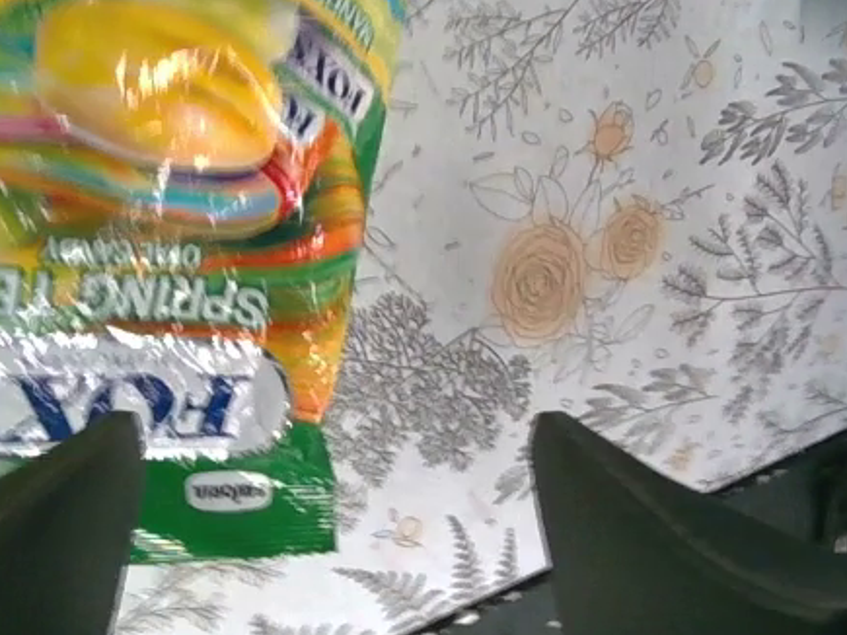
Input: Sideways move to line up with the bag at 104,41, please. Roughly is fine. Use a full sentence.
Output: The horizontal offset in the image from the tool tip to the bag at 104,41 is 47 millimetres to the left.
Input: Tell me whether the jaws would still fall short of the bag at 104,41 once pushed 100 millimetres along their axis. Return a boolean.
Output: False
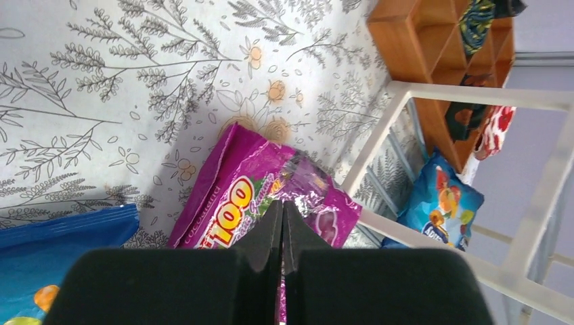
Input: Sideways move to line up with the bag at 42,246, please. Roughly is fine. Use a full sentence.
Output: The horizontal offset in the image from the tool tip to the bag at 42,246 is 131 millimetres to the left.
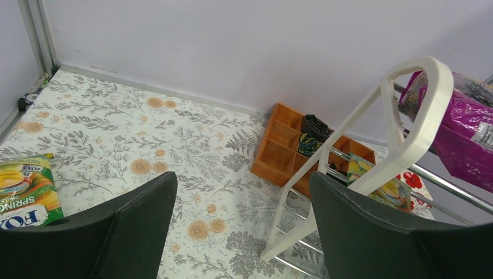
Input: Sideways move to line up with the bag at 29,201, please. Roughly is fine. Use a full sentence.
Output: The horizontal offset in the image from the tool tip to the bag at 29,201 is 345 millimetres to the left.
